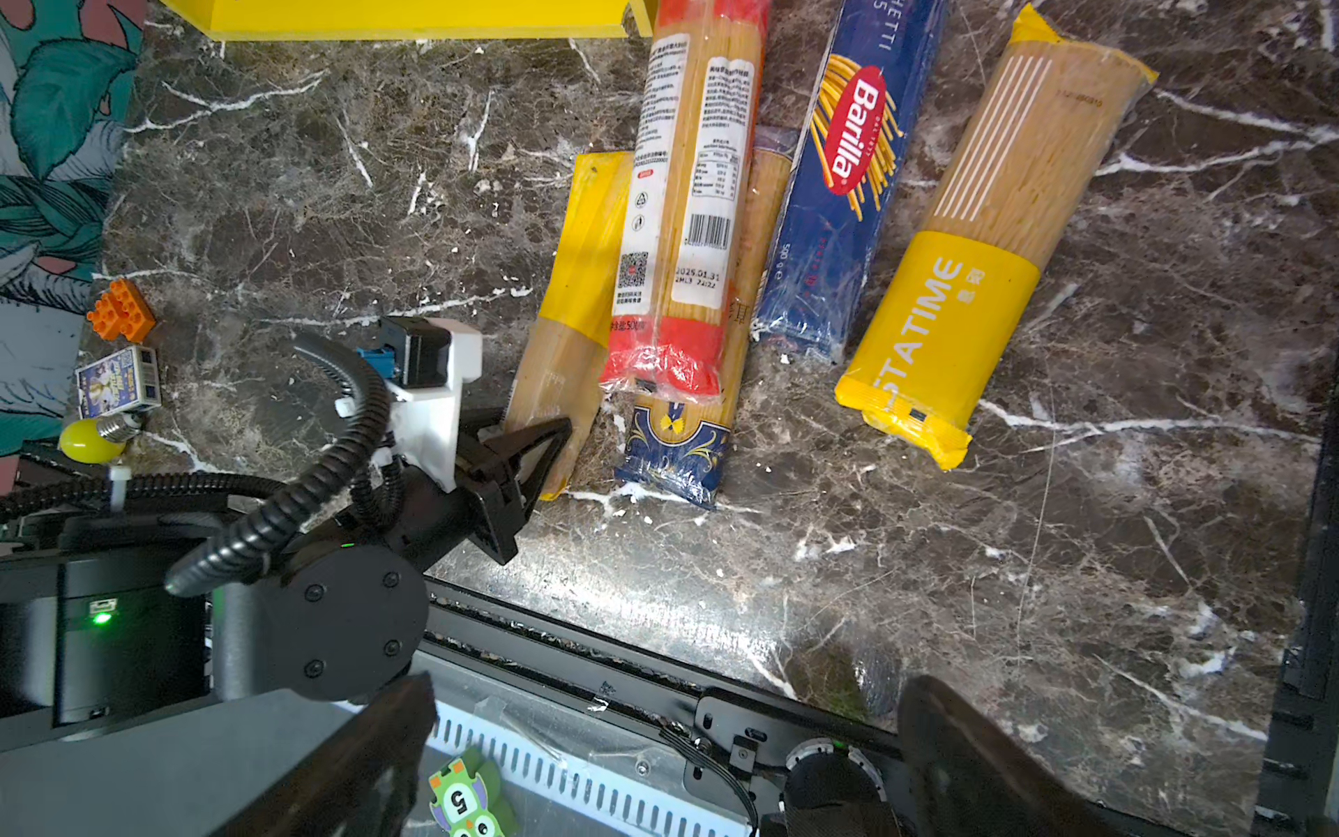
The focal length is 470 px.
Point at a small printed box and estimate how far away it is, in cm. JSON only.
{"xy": [118, 381], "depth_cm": 49.7}
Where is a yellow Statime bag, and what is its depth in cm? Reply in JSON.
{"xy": [1062, 91], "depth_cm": 29.8}
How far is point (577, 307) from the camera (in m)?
0.361
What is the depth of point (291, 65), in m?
0.488
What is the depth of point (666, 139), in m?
0.329
